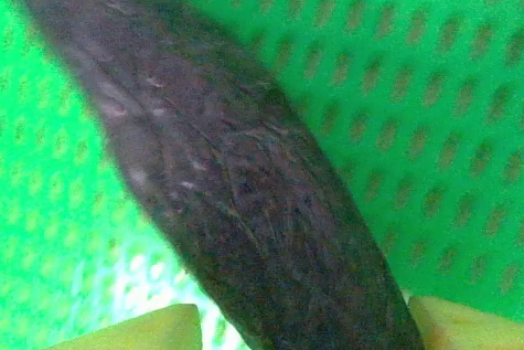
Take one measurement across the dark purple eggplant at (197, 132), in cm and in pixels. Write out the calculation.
Physical size: about 3.3 cm
Endpoints: (126, 182), (274, 80)
Apparent size = sqrt((274 - 126)^2 + (182 - 80)^2) = 180 px
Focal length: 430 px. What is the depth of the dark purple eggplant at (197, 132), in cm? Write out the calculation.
Distance = focal length * physical size / apparent size = 430 * 3.3 / 180 = 7.9 cm
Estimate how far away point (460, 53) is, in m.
0.086
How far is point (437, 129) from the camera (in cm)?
9.0
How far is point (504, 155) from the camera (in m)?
0.088
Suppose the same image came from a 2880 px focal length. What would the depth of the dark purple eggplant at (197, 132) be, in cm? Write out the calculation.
Distance = focal length * physical size / apparent size = 2880 * 3.3 / 180 = 52.8 cm
